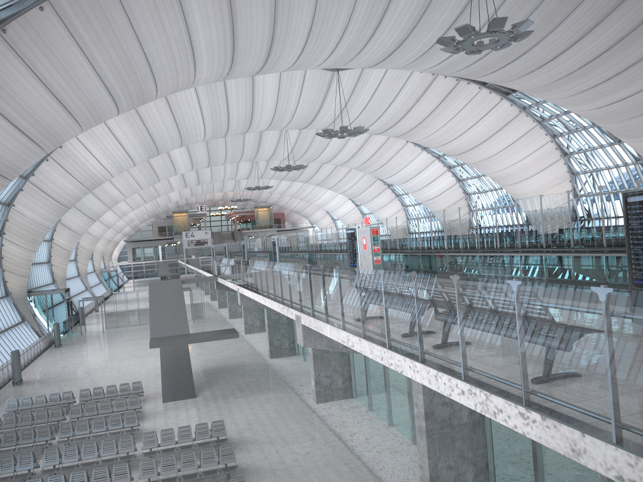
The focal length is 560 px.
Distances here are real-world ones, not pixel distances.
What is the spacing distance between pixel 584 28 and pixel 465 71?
746cm

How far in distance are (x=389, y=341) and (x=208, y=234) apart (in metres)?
25.0

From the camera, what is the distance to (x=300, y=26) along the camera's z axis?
2711cm

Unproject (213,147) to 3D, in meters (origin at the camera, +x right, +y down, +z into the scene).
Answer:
(-11.78, -10.20, 60.91)

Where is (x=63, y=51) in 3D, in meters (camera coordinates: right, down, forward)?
(-10.42, -7.66, 22.52)

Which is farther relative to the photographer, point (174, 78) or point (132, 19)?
point (174, 78)

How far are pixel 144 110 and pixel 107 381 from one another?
19.8m

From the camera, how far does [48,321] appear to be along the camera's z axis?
46.6 metres

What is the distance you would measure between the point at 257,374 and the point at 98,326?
103 feet

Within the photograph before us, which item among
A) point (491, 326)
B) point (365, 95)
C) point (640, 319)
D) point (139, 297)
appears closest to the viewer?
point (640, 319)

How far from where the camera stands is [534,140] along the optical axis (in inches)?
1978

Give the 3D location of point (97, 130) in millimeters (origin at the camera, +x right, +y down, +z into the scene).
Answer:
(-15776, -7789, 39133)

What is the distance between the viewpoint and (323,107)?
46375mm

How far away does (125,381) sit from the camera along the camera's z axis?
94.9 ft

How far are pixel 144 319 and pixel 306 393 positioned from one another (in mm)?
28776

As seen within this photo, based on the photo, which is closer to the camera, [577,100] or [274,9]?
[274,9]

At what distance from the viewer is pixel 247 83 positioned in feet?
135

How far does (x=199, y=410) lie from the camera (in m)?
22.7

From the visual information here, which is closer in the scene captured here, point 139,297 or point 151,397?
point 151,397

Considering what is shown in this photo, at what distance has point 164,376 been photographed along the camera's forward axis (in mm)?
26093

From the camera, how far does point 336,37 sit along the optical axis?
29.0 meters

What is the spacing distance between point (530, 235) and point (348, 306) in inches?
286

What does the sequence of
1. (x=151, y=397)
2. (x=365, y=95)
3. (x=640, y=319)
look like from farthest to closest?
1. (x=365, y=95)
2. (x=151, y=397)
3. (x=640, y=319)
